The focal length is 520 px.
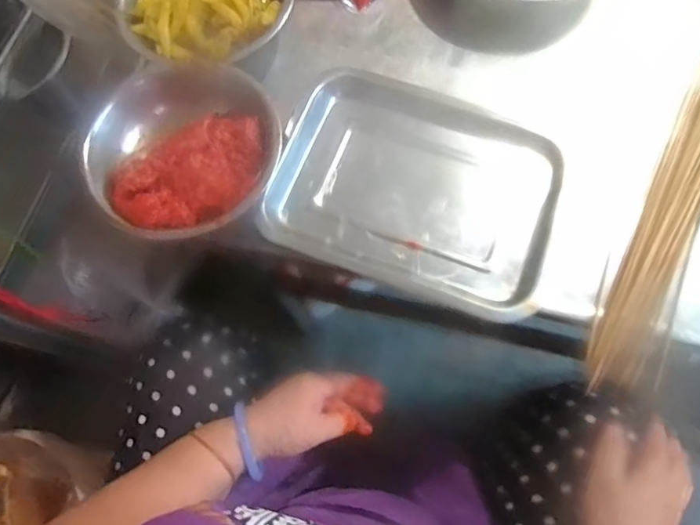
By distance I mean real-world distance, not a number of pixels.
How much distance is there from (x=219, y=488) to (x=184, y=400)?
9.2 cm

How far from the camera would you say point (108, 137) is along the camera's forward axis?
1.529 ft

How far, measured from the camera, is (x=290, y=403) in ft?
1.584

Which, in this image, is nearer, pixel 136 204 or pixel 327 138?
pixel 136 204

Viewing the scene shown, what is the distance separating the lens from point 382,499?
0.535m

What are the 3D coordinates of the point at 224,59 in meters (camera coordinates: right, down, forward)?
(-0.111, -0.180, 0.469)

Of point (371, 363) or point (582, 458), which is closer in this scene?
point (582, 458)

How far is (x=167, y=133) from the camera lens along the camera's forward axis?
0.481 metres

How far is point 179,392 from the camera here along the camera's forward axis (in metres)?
0.502

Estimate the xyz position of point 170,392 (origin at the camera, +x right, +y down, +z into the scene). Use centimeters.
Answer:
(-16.9, 12.3, 50.0)

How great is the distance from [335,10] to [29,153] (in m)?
0.370

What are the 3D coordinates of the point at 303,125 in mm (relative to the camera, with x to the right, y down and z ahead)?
(-42, -126, 485)

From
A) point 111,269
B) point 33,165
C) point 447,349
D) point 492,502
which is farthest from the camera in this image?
point 447,349

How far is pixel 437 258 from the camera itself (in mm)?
441

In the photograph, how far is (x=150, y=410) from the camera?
0.493 metres

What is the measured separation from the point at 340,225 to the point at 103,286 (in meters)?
0.440

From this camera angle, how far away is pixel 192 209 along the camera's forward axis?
436 millimetres

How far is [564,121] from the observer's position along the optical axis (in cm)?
48.6

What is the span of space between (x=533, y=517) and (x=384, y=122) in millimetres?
377

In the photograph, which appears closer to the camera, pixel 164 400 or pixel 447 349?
pixel 164 400

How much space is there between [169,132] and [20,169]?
22.8cm

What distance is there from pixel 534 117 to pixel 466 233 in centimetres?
14.0

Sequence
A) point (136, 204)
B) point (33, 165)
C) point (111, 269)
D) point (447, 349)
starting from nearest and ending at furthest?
point (136, 204), point (33, 165), point (111, 269), point (447, 349)
